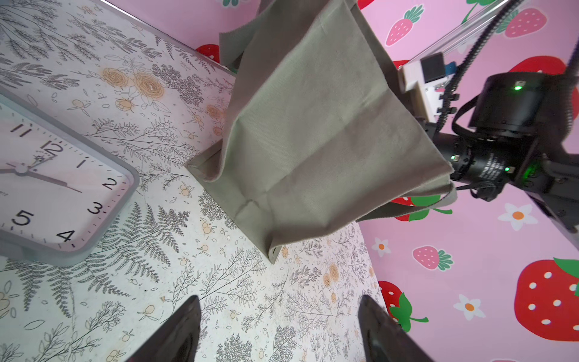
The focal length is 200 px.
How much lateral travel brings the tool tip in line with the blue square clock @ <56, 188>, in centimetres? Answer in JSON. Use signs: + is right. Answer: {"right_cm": -23}
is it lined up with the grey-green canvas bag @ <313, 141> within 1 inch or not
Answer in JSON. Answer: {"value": false}
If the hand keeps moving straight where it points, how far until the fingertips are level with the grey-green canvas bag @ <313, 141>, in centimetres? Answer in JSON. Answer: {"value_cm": 18}
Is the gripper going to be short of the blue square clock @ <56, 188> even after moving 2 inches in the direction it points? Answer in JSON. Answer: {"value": true}
